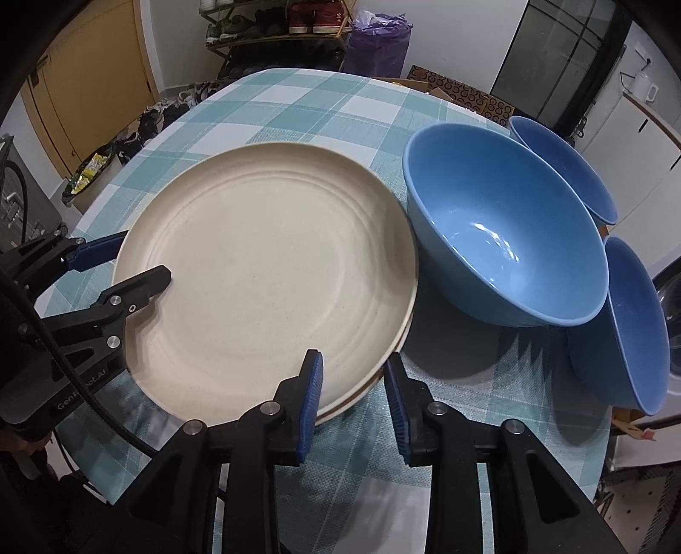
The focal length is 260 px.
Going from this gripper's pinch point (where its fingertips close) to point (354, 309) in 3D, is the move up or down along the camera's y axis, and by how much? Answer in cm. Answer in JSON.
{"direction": "up", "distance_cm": 2.8}

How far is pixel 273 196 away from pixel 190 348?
0.121m

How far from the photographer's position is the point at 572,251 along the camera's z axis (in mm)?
150

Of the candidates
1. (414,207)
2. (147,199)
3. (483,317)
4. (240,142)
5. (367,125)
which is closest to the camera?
(414,207)

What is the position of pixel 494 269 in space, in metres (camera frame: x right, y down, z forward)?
(0.119, -0.021, 0.198)

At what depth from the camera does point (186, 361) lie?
13.1 cm

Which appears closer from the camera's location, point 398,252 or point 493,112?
point 398,252

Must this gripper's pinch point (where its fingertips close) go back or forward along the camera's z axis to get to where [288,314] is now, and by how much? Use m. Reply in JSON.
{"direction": "forward", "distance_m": 0.023}

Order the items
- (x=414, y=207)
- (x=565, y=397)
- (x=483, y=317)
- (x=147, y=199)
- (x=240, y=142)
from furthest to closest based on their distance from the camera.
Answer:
1. (x=240, y=142)
2. (x=147, y=199)
3. (x=565, y=397)
4. (x=483, y=317)
5. (x=414, y=207)

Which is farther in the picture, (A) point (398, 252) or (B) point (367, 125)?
(B) point (367, 125)

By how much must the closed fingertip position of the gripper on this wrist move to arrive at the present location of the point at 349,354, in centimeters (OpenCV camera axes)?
(-0.3, -0.5, 0.5)

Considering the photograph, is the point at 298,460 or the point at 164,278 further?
the point at 164,278

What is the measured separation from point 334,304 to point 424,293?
73 mm

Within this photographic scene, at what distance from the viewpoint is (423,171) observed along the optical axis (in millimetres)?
167

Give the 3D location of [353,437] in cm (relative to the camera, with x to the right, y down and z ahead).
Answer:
(0.0, 8.8, 14.4)

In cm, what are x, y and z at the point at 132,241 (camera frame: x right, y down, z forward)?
(-15.6, -3.7, 13.1)

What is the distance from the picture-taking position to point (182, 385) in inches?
4.81

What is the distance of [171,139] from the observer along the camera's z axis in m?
0.247

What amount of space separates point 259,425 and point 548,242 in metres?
0.237

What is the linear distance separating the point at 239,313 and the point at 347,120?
278 millimetres

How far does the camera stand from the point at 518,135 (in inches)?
6.94

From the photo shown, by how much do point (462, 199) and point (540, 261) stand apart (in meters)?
0.088

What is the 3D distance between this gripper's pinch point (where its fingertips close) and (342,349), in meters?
0.013

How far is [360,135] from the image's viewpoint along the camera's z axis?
0.270 m

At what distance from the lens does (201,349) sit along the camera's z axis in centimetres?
13.7

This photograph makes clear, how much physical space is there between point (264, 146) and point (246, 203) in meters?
0.047

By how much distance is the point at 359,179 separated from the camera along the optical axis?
17.0cm
